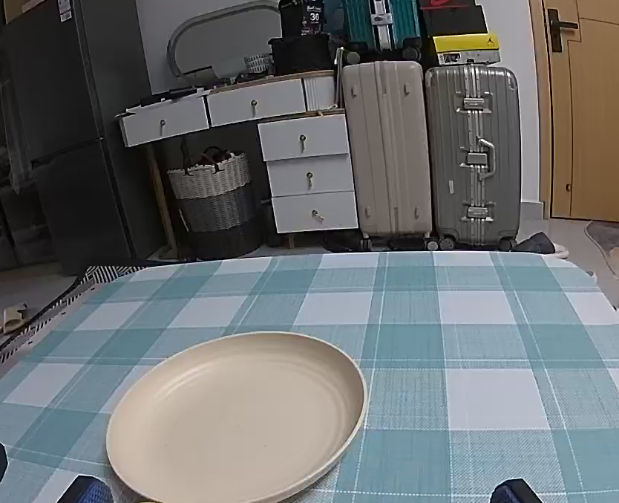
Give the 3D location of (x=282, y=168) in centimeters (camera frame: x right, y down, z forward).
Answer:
(-10.5, -33.5, 180.8)

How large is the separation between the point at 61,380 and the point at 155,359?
111 mm

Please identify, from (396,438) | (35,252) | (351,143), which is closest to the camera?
(396,438)

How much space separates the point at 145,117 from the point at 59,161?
53.1 centimetres

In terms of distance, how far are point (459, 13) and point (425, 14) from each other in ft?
0.425

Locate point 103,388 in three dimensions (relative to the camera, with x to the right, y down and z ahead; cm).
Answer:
(-20.3, 12.6, 40.1)

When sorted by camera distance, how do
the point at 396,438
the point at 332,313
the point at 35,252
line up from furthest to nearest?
1. the point at 35,252
2. the point at 332,313
3. the point at 396,438

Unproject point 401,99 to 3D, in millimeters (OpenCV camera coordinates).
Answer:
(331, -570, 1593)

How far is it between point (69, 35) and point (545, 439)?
2.208 metres

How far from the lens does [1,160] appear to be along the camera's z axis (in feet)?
7.057

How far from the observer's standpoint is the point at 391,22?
1550 millimetres

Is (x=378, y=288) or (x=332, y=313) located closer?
(x=332, y=313)

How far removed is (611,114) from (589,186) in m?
0.397

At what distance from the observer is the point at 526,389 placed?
320 millimetres

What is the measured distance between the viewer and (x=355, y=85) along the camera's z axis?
1617 millimetres

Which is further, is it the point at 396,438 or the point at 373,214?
the point at 373,214

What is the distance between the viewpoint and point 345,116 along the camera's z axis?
168.0 cm

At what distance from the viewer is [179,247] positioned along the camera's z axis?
214.5cm

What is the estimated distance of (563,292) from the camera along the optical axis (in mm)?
463

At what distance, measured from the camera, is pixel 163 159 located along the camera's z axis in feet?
6.838

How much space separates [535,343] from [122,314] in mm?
484

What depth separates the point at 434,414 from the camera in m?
0.311
